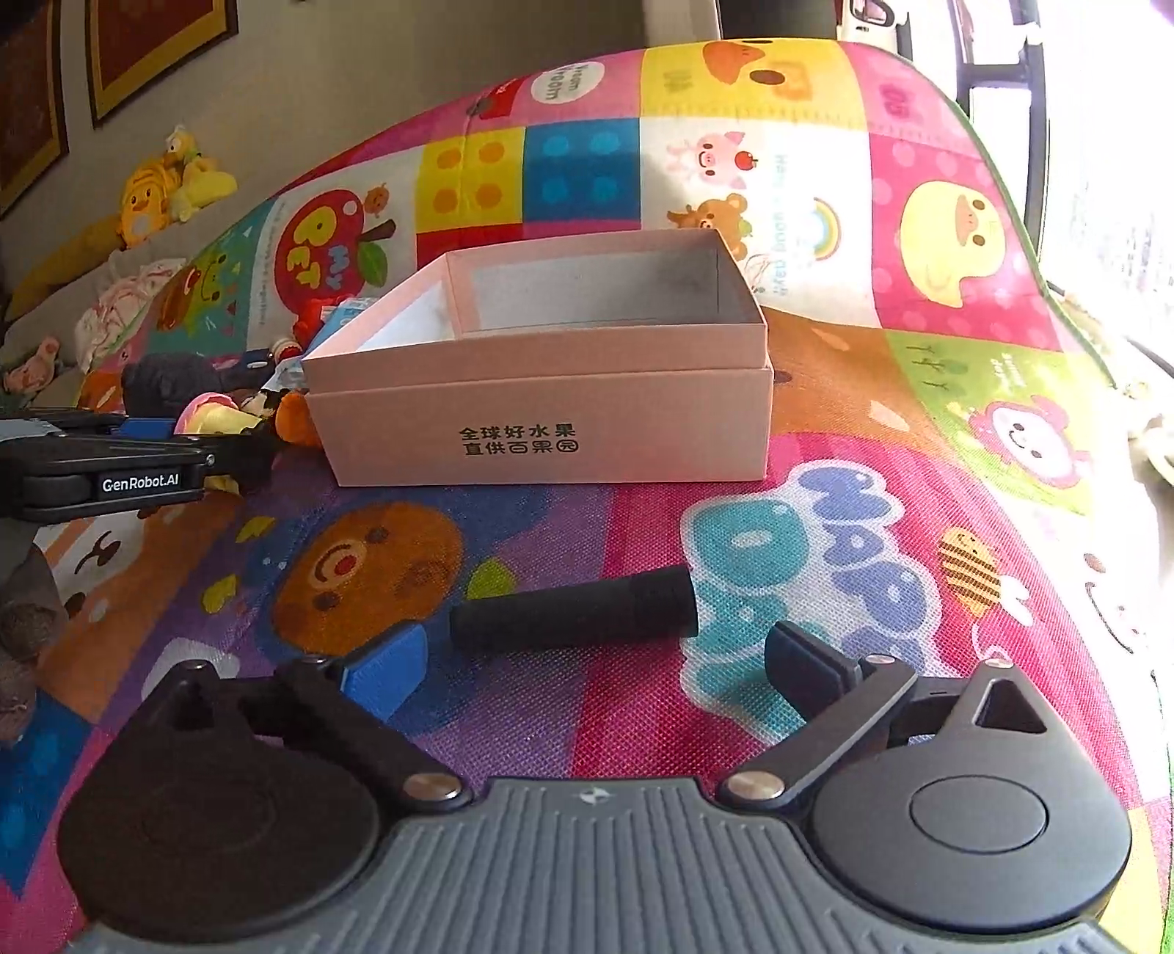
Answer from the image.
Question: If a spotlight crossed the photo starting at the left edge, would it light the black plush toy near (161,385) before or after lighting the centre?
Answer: before

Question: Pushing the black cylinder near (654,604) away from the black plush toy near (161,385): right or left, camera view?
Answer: right

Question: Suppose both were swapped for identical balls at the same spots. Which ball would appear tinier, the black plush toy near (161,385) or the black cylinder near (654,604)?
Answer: the black plush toy

